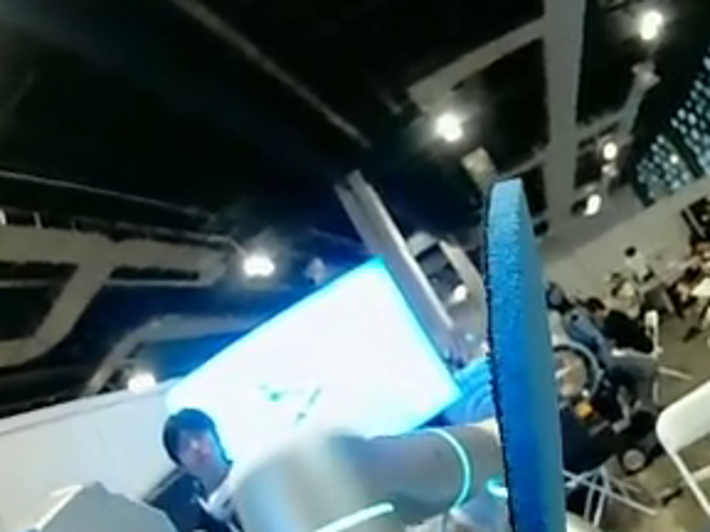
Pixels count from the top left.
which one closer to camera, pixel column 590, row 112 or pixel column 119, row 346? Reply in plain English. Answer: Pixel column 119, row 346, I think.
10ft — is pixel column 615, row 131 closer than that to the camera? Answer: No.
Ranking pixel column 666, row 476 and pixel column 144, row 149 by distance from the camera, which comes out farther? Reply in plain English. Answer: Pixel column 144, row 149 is more distant.
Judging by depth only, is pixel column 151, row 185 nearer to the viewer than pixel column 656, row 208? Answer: Yes.
